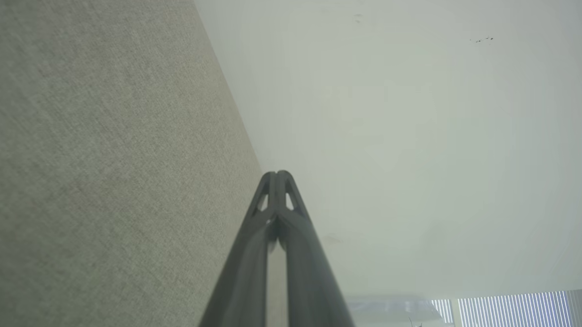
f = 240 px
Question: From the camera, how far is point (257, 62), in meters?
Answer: 0.56 m

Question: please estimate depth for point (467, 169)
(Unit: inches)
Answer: 28 in

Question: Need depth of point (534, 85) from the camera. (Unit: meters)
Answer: 0.57 m

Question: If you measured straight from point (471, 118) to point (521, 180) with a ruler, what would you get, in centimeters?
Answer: 27 cm

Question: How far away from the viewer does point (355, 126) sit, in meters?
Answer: 0.65 m

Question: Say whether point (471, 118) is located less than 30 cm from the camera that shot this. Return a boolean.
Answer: False

